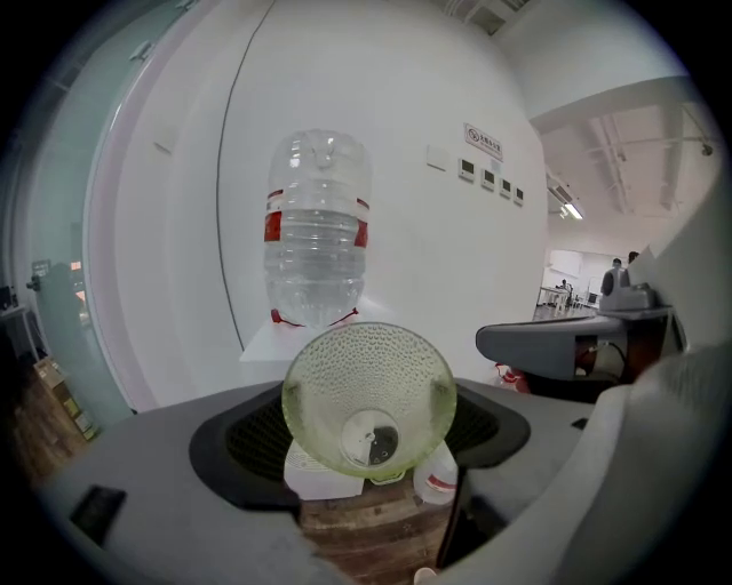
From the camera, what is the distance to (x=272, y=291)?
355 mm

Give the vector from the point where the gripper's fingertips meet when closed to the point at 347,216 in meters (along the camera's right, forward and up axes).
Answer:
(-0.048, 0.216, 0.206)

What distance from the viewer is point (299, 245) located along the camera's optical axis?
1.016 ft

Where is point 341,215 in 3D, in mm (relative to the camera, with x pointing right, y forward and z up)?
(-51, 320, 153)

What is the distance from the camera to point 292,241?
307 millimetres

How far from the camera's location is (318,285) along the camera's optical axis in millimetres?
339

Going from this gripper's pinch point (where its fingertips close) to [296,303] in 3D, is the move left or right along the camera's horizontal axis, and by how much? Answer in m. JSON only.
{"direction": "left", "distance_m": 0.160}

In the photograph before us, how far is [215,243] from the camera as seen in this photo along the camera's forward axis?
0.445 meters

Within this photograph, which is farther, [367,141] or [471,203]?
[471,203]

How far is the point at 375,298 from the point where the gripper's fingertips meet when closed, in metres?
0.531

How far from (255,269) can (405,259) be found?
525 mm

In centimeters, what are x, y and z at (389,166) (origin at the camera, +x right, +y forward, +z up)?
(8.0, 53.7, 45.8)

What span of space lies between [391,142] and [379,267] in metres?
0.483

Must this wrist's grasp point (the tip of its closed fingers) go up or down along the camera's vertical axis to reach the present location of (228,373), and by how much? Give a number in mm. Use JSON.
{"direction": "down", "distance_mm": 269}

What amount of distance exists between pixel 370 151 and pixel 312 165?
351 millimetres

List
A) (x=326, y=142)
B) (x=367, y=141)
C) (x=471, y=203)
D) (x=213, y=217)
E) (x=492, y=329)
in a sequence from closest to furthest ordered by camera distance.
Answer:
(x=492, y=329) < (x=326, y=142) < (x=213, y=217) < (x=367, y=141) < (x=471, y=203)

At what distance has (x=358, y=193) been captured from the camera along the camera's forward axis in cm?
33.7

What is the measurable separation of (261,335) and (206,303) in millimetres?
326

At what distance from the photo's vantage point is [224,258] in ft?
1.524

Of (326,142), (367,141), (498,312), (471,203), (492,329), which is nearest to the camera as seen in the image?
(492,329)

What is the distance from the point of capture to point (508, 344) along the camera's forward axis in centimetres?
10.6

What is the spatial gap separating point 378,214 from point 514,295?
91.9 cm

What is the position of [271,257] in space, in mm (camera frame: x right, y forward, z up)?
(-199, 328, 73)

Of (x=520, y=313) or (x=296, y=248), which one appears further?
(x=520, y=313)

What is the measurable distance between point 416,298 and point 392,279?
13.5cm

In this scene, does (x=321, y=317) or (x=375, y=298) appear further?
(x=375, y=298)

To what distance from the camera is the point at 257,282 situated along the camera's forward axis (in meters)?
0.511
